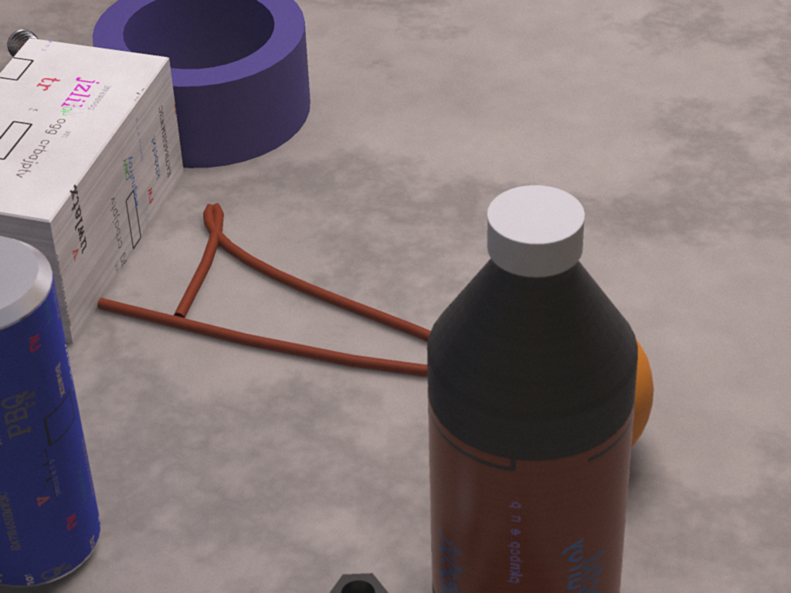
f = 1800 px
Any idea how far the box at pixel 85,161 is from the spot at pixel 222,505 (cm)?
16.9 cm
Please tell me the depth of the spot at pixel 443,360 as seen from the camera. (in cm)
57.9 cm
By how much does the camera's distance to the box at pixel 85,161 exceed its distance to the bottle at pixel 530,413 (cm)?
21.5 cm
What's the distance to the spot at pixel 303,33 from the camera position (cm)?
89.6 cm
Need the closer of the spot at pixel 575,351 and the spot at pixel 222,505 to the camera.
the spot at pixel 575,351
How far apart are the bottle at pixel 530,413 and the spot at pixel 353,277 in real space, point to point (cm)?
26.8 cm
